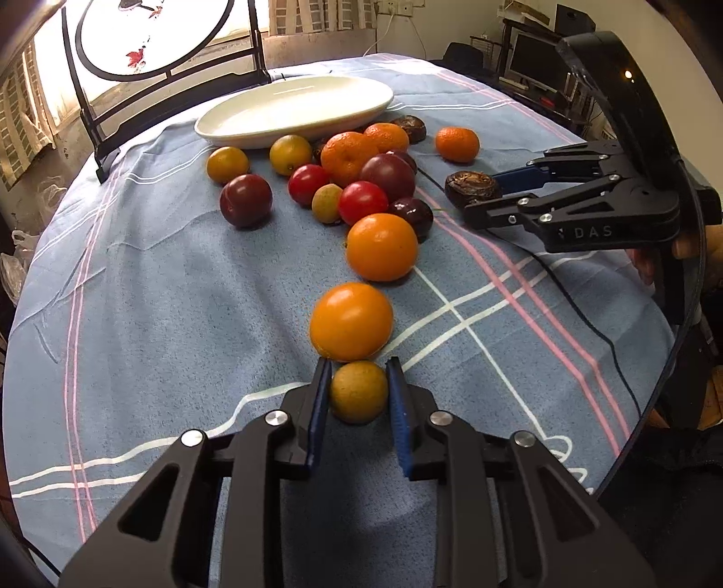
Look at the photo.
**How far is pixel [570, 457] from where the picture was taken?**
~3.4 in

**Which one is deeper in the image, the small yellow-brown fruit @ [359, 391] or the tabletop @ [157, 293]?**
the tabletop

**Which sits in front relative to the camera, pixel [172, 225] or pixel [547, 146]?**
pixel [172, 225]

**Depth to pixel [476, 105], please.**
~14.0 in

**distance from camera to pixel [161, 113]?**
~12.7 in

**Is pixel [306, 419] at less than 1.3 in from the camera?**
no

